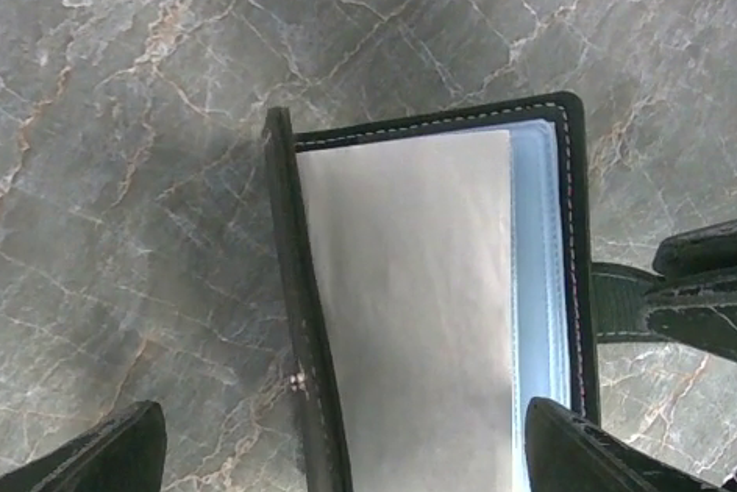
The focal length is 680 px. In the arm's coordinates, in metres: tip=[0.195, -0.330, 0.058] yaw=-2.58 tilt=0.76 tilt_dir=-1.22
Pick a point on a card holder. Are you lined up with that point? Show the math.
Card holder: pixel (541, 122)
Where the gripper would land if it went straight down: (311, 372)
Error right in the picture ≈ 0.048 m
Error up in the picture ≈ 0.065 m
Picture right, in the arm's axes = (cos(yaw), sin(yaw)) = (cos(-2.58), sin(-2.58)) = (-0.846, -0.533)
Picture up, in the arm's axes = (-sin(yaw), cos(yaw)) = (0.533, -0.846)
Move = error right × picture right + error up × picture up = 0.048 × (-0.846, -0.533) + 0.065 × (0.533, -0.846) = (-0.006, -0.081) m
Target = tip + move = (0.195, -0.330) + (-0.006, -0.081) = (0.189, -0.411) m
Length of the move = √((-0.006)² + (-0.081)²) = 0.081 m
Lined up (within 0.02 m)? 0.081 ≥ 0.02, so no
